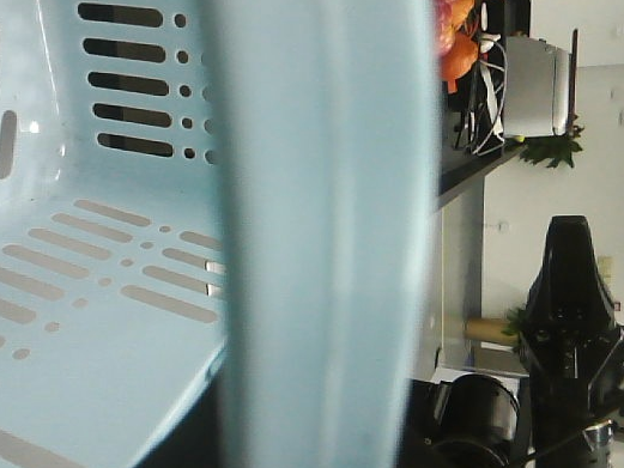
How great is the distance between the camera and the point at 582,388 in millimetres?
360

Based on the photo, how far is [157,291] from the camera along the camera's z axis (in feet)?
0.847

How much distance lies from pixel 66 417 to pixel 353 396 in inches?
6.78

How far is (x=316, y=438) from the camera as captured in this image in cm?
6.2

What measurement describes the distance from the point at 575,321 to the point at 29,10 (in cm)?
34.0

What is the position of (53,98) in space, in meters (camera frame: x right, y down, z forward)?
(-0.132, -0.069, 0.297)

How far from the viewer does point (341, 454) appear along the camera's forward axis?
0.208 feet

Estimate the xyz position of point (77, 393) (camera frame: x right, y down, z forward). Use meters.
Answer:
(-0.084, 0.057, 0.209)

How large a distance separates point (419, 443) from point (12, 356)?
0.190 meters

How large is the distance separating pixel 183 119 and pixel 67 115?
0.206 feet

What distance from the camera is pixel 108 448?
0.640ft

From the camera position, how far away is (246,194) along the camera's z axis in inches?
2.20

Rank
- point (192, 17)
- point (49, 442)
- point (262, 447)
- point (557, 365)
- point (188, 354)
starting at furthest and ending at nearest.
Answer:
1. point (557, 365)
2. point (192, 17)
3. point (188, 354)
4. point (49, 442)
5. point (262, 447)

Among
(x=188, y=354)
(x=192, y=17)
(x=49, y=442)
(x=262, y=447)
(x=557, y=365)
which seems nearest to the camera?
(x=262, y=447)

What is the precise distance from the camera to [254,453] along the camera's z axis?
2.49 inches

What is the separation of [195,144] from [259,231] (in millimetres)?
259

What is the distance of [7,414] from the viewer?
200 mm

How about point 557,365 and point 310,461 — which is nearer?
point 310,461

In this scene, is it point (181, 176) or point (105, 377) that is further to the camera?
point (181, 176)

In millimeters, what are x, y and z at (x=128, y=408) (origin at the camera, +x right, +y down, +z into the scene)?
(-65, 62, 207)

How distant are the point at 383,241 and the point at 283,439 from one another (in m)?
0.023

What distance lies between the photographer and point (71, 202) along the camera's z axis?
0.976ft

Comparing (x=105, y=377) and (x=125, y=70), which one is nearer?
(x=105, y=377)
